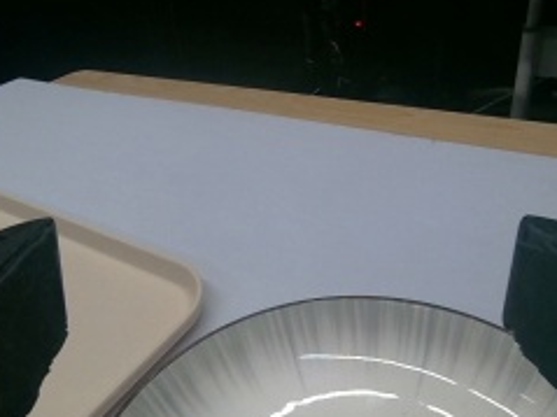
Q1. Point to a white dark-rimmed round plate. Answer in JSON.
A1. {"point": [350, 394]}

